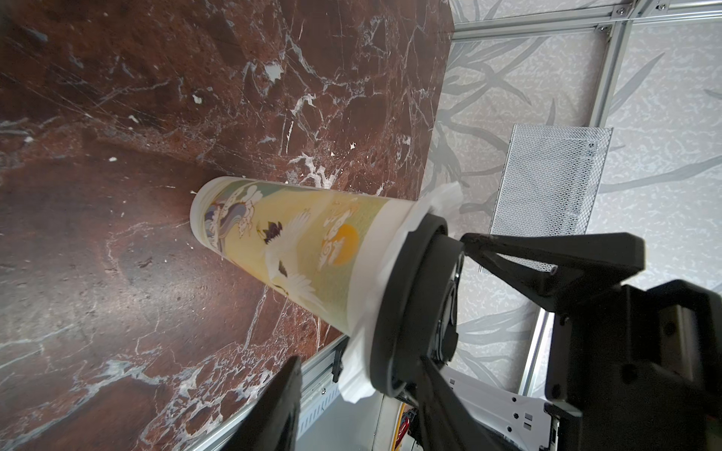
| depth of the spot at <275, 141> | 25cm |
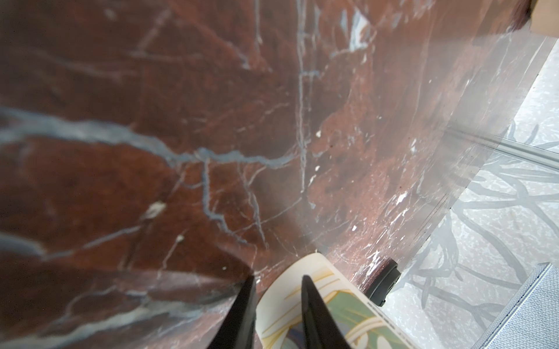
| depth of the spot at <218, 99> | 5cm |
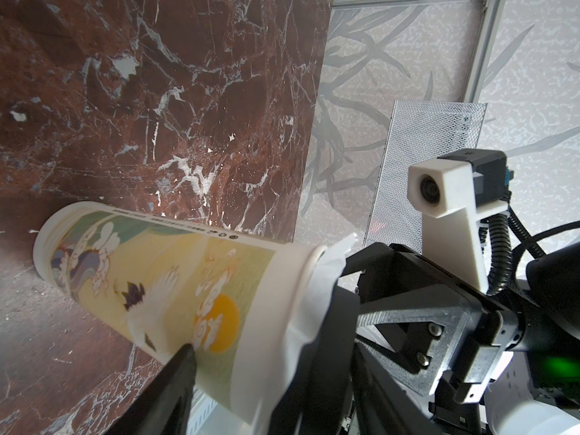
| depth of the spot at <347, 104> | 73cm |
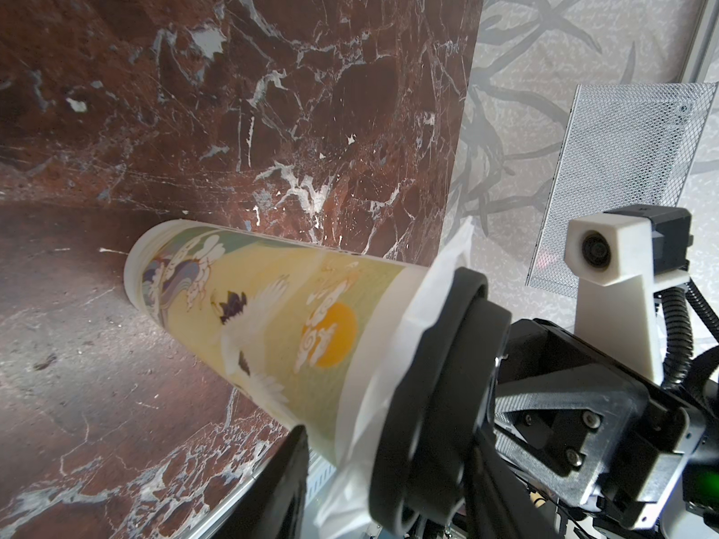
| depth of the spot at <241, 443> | 28cm |
